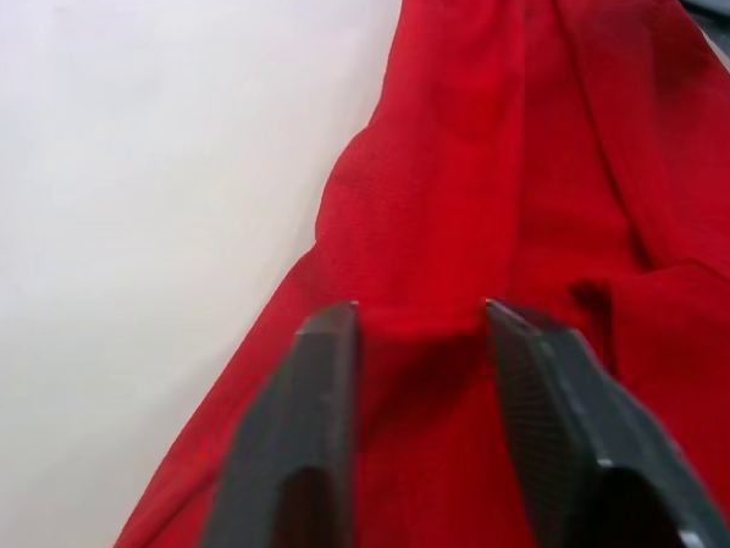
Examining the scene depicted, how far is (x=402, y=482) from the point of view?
0.304ft

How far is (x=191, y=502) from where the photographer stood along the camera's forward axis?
9.0cm

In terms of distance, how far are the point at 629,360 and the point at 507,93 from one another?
10.9cm

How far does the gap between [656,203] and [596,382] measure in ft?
0.362

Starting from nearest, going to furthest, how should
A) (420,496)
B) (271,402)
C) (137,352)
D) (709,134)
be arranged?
(271,402) < (420,496) < (137,352) < (709,134)

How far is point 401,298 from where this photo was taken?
0.357 feet

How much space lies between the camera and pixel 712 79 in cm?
19.2

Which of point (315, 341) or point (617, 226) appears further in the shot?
point (617, 226)

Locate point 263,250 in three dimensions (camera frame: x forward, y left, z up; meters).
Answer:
(0.151, 0.032, 0.007)

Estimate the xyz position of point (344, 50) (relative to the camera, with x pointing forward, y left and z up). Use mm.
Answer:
(234, 10, 109)

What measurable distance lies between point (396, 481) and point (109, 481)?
63 mm

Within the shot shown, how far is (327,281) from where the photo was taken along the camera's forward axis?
111 mm

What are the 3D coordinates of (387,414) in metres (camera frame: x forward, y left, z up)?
(0.097, -0.005, -0.028)

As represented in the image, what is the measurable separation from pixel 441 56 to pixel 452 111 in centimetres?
2.8

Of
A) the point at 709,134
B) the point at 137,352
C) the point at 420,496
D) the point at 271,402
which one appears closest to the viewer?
the point at 271,402

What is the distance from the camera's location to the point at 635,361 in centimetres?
11.4

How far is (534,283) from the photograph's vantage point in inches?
5.12

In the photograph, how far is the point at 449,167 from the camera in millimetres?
146

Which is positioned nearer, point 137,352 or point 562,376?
point 562,376

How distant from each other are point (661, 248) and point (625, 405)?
9.5 cm

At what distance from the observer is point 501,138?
164mm

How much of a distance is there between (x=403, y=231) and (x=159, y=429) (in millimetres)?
75

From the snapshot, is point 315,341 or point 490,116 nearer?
point 315,341
